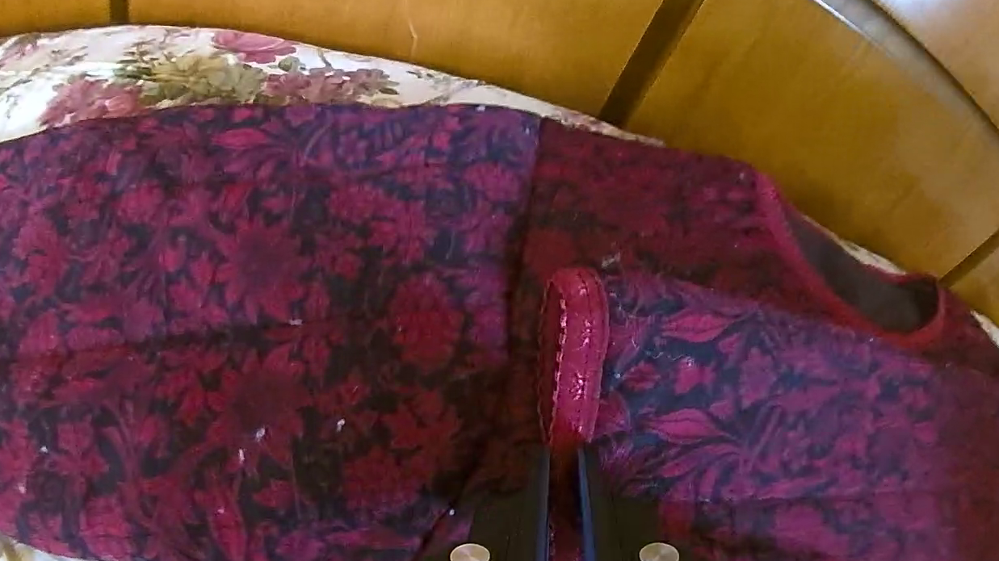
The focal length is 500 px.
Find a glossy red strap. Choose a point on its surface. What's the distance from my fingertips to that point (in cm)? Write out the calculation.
Where the fingertips would meet: at (559, 467), depth ≈ 13.1 cm
Glossy red strap: at (576, 357), depth ≈ 10.4 cm
Forward = object depth − fingertip depth = 10.4 − 13.1 = -2.7 cm
Right of the fingertips ≈ 0.3 cm
Down from the fingertips ≈ -3.1 cm
Total distance = √(forward² + right² + down²) = √((-2.7)² + 0.3² + (-3.1)²) = 4.1 cm
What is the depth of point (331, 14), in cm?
23.4
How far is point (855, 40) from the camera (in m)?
0.231
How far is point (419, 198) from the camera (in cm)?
14.6
